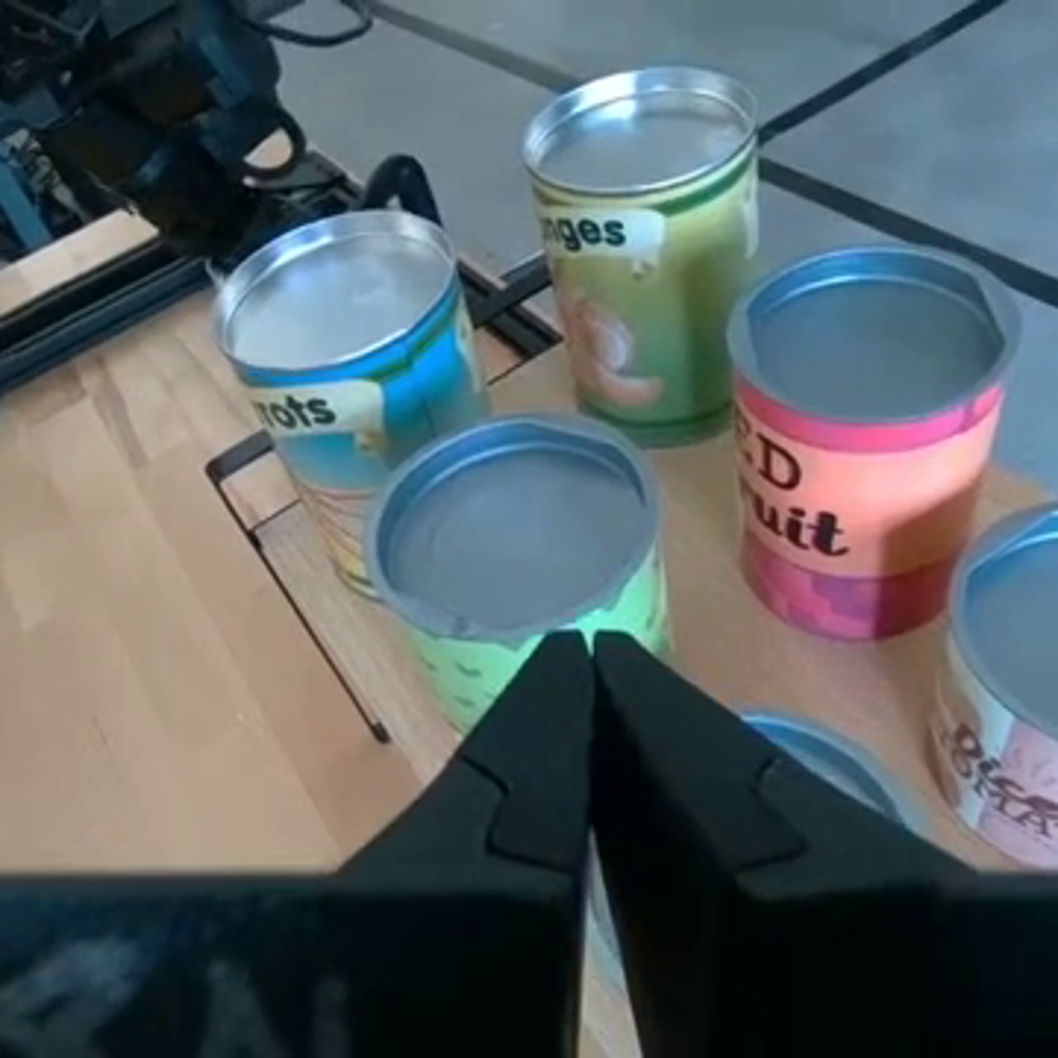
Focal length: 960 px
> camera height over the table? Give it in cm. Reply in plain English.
The camera is at 38.0 centimetres.
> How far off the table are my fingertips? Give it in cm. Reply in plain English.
The drop is 28.6 centimetres.
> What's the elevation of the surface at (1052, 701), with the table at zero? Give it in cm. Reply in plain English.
Its height is 19.6 centimetres.
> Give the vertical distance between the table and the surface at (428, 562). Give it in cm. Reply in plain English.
Its height is 22.6 centimetres.
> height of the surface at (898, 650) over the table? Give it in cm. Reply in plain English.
It's 14.6 centimetres up.
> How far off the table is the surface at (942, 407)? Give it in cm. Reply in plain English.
Its height is 22.8 centimetres.
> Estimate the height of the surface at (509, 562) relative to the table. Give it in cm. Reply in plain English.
It's 22.5 centimetres up.
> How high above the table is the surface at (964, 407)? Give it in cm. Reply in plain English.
It's 22.7 centimetres up.
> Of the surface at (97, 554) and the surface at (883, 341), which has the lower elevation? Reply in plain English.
It's the surface at (97, 554).
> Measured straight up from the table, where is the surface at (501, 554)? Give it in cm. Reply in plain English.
Its height is 22.4 centimetres.
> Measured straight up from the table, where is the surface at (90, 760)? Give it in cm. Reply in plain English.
Its height is 0.0 centimetres.
